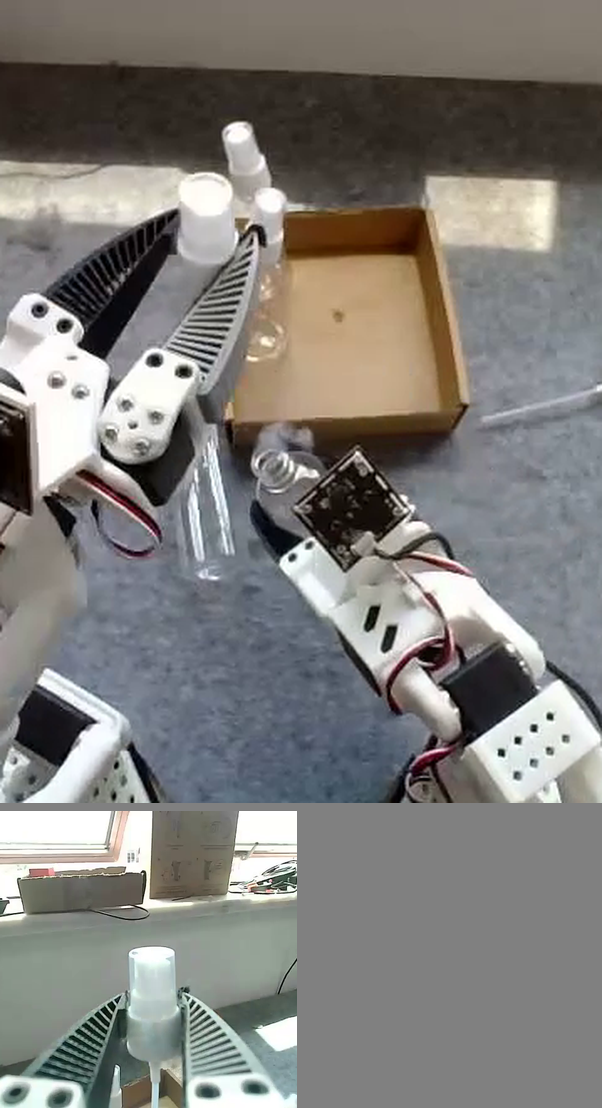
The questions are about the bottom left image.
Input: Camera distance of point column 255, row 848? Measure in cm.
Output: ~112.2 cm
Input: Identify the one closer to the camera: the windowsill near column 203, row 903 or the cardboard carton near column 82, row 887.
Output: The cardboard carton
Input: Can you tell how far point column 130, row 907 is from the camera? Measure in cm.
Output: ~44.6 cm
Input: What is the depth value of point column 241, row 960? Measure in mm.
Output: ~651 mm
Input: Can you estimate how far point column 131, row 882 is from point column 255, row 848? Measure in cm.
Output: ~89.6 cm
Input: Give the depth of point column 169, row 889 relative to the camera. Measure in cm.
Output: ~55.2 cm
